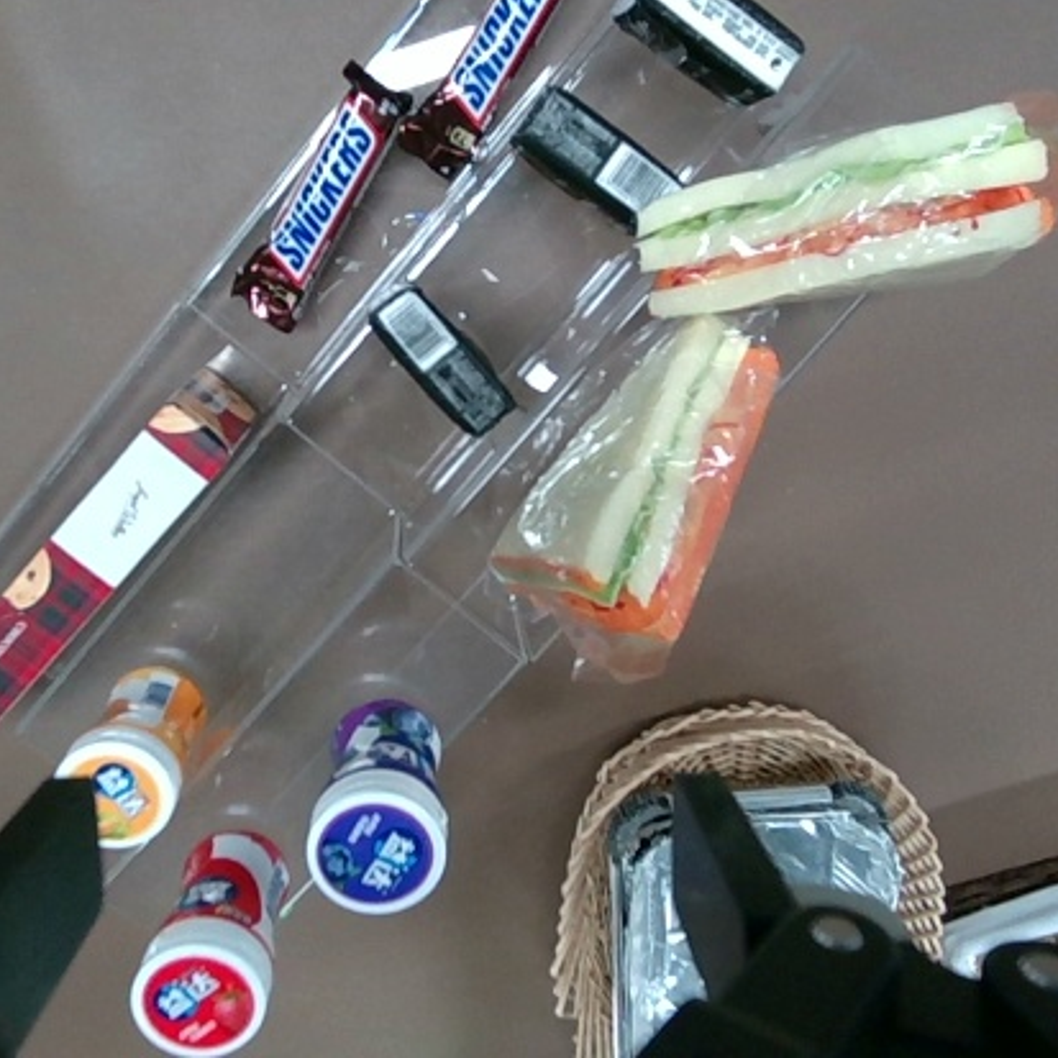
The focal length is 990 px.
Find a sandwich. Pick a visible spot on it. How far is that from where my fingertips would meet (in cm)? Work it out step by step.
Where the fingertips would meet: pixel (395, 784), depth ≈ 15.5 cm
Sandwich: pixel (938, 198), depth ≈ 33.2 cm
Ahead = object depth − fingertip depth = 33.2 − 15.5 = 17.7 cm
Right of the fingertips ≈ 17.2 cm
Down from the fingertips ≈ -13.7 cm
Straight-line distance = √(ahead² + right² + down²) = √(17.7² + 17.2² + (-13.7)²) = 28.2 cm
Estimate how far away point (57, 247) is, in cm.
55.7
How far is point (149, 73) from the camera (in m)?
0.538
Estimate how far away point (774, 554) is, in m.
0.595
